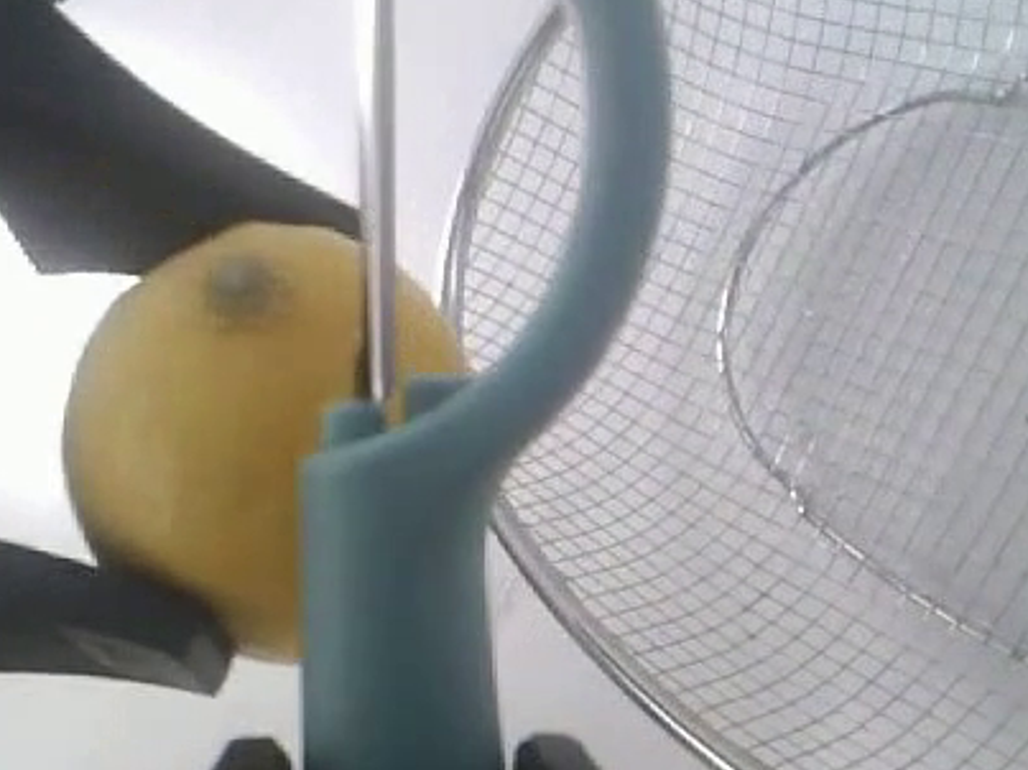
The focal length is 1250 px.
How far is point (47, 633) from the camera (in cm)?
15.7
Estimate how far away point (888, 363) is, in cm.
30.3
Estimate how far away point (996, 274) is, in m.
0.29
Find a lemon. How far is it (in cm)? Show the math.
Pixel: (207, 378)
Endpoints: (172, 585), (245, 225)
Span in pixels = sqrt((245 - 172)^2 + (585 - 225)^2) = 367 px
Actual span ≈ 4.6 cm
Depth = focal length * actual span / span in pixels = 1250 * 4.6 / 367 = 15.7 cm
